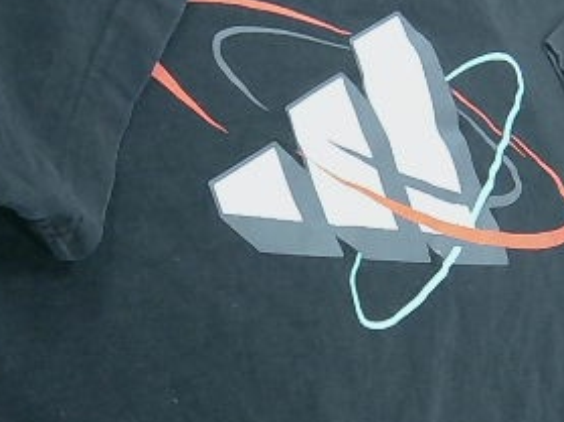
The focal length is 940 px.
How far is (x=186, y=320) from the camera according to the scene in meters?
0.335

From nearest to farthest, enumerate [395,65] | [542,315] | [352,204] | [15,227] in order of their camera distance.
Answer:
[15,227]
[352,204]
[395,65]
[542,315]

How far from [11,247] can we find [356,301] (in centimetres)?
14.8

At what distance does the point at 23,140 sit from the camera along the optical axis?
11.42 inches

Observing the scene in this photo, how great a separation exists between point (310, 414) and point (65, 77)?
6.14 inches

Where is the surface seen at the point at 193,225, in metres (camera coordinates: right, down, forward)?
(-0.033, 0.005, 0.345)

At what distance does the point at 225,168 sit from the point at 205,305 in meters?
0.054

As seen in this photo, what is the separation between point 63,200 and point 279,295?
0.342 feet

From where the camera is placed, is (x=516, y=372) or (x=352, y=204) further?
(x=516, y=372)

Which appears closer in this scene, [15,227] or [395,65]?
[15,227]

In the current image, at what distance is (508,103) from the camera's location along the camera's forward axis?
469mm

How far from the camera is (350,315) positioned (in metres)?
0.384

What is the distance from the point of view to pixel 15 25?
1.013 ft

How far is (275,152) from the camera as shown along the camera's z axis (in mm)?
376

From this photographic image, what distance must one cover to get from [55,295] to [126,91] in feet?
0.259

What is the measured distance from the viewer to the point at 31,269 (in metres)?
0.305

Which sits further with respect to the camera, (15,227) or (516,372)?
(516,372)

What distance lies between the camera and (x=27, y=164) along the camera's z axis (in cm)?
28.0

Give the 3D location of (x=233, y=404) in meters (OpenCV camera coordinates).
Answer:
(-0.018, 0.071, 0.341)

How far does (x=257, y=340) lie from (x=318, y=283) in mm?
39

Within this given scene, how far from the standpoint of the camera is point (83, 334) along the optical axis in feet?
1.019

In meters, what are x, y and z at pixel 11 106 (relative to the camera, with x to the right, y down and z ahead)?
(-0.085, -0.033, 0.296)

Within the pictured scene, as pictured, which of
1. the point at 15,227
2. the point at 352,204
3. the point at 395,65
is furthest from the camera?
the point at 395,65
